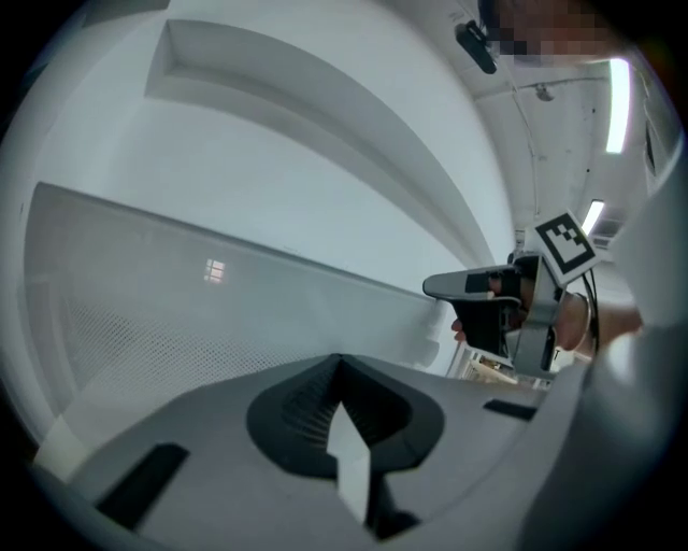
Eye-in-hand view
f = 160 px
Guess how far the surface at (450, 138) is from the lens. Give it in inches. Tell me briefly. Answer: From the lens, the surface at (450, 138) is about 17.4 inches away.
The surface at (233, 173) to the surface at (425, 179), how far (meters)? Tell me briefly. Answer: A string stretched from the surface at (233, 173) to the surface at (425, 179) would measure 0.671 meters.
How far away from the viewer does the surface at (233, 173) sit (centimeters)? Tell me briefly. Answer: In this image, the depth of the surface at (233, 173) is roughly 30.0 centimeters.
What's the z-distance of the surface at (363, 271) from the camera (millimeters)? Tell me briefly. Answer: The surface at (363, 271) sits 548 millimeters from the camera.
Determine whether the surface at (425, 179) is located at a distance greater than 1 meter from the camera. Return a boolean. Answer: false
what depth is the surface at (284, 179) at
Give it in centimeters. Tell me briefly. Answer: From the viewpoint of this photo, the surface at (284, 179) is 36.6 centimeters away.
